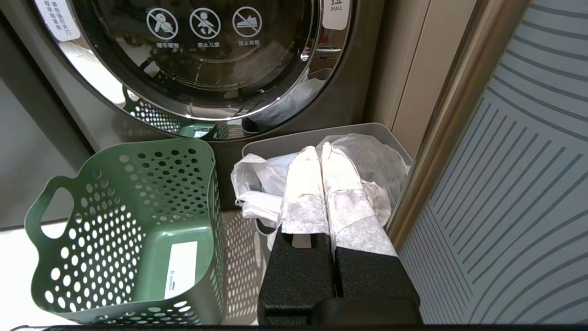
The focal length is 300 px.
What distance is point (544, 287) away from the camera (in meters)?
0.238

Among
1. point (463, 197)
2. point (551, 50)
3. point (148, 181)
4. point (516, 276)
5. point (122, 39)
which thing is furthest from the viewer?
point (148, 181)

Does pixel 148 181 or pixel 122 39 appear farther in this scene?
pixel 148 181

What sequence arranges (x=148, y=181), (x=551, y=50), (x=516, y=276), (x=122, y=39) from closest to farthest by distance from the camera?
1. (x=551, y=50)
2. (x=516, y=276)
3. (x=122, y=39)
4. (x=148, y=181)

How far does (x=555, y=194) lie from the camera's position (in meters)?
0.220

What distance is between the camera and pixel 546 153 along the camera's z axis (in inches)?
8.79

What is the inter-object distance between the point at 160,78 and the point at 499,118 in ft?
1.863

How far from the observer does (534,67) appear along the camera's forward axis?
226 millimetres

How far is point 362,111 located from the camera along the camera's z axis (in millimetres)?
731

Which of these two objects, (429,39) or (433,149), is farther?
(429,39)

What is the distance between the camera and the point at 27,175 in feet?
2.429

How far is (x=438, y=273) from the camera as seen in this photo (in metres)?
0.397

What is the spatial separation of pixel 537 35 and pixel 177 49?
1.752 ft

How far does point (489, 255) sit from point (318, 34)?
1.492 ft

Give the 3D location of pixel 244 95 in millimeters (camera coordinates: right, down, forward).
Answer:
(-110, -151, 636)

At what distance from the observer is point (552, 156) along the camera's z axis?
219mm

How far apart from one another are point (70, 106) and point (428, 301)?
0.779m

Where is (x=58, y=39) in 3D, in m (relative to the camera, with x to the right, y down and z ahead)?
(-0.413, -0.220, 0.510)

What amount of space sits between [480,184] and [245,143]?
529mm

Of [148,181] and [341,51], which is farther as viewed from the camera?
[148,181]

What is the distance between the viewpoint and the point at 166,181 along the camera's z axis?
753mm

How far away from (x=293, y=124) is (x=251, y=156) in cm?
16.0

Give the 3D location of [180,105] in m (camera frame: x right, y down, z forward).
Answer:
(-0.243, -0.128, 0.621)
